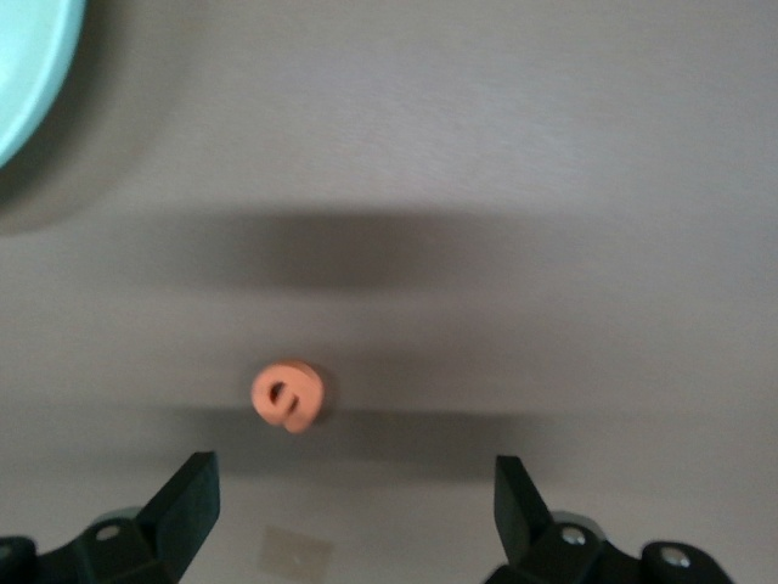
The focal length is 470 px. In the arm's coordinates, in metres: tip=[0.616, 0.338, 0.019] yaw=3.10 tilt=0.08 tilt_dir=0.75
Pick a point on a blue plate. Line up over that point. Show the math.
Blue plate: pixel (39, 29)
Spot straight below the gripper: (368, 431)
Offset right in the image: about -0.108 m
Offset up in the image: about 0.149 m
Image right, in the arm's axes = (cos(yaw), sin(yaw)) = (cos(3.10), sin(3.10)) = (-0.999, 0.042)
Image up, in the arm's axes = (-sin(yaw), cos(yaw)) = (-0.042, -0.999)
Move = offset right * image right + offset up * image up = -0.108 * (-0.999, 0.042) + 0.149 * (-0.042, -0.999) = (0.102, -0.153) m
Goal = tip + move = (0.616, 0.338) + (0.102, -0.153) = (0.718, 0.185) m
Length of the move = sqrt(0.102^2 + (-0.153)^2) = 0.184 m
Lined up before moving (within 0.02 m)? 0.184 >= 0.02, so no
